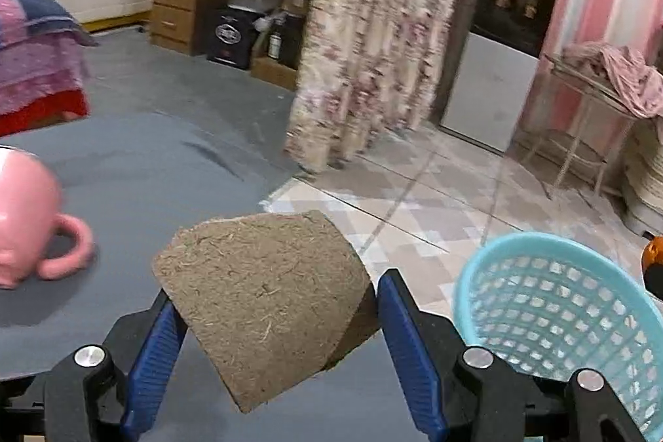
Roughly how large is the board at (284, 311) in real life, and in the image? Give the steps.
Actual size ≈ 5.3 cm
Endpoints: (226, 219), (322, 371)
Size in the image = √((322 − 226)² + (371 − 219)²) = 180 px
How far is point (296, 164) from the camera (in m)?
1.380
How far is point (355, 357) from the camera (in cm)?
22.8
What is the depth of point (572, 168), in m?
1.664
